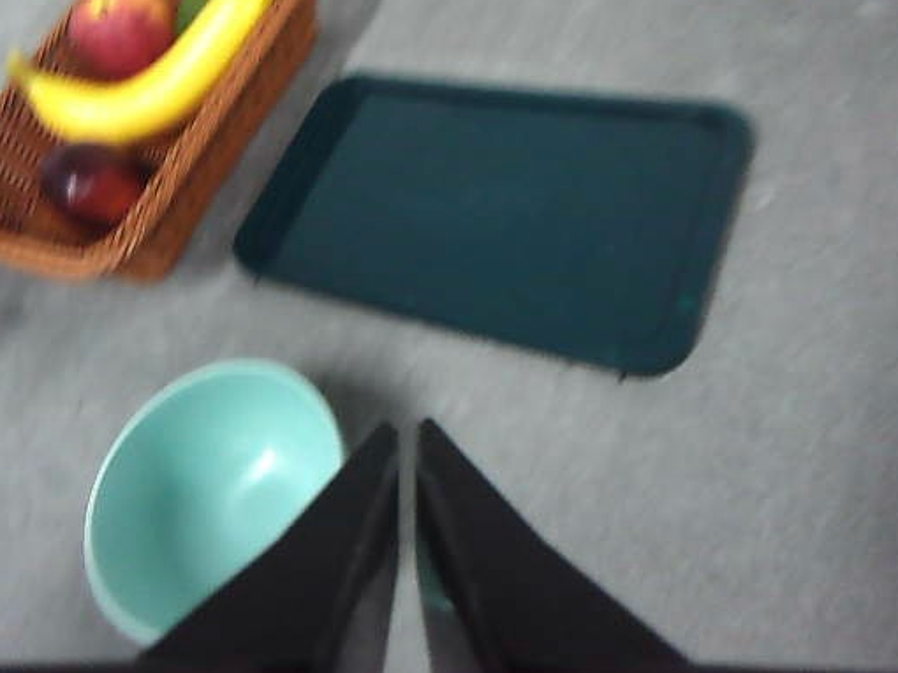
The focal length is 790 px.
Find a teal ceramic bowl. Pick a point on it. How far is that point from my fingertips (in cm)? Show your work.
Where the fingertips would meet: at (409, 447), depth ≈ 12.3 cm
Teal ceramic bowl: at (219, 462), depth ≈ 39.6 cm
Forward = object depth - fingertip depth = 39.6 - 12.3 = 27.3 cm
Right of the fingertips ≈ -9.2 cm
Down from the fingertips ≈ 7.3 cm
Straight-line distance = √(forward² + right² + down²) = √(27.3² + (-9.2)² + 7.3²) = 29.7 cm
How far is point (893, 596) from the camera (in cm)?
28.7
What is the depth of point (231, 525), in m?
0.386
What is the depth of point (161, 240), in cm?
47.3
